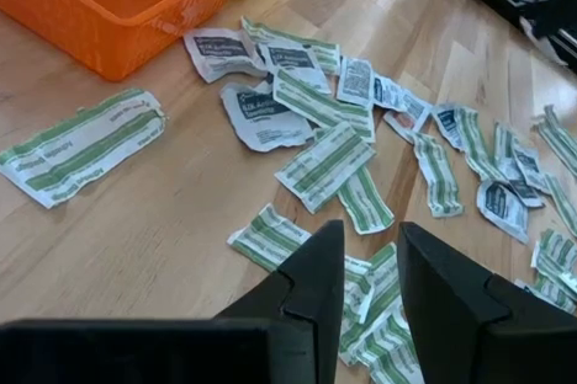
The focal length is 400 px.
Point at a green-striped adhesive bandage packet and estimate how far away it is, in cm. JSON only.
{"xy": [69, 154], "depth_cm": 19.9}
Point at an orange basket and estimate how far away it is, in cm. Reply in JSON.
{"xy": [122, 22], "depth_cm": 18.6}
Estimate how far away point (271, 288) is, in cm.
6.8
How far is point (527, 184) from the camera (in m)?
0.391
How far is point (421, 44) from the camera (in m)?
0.460
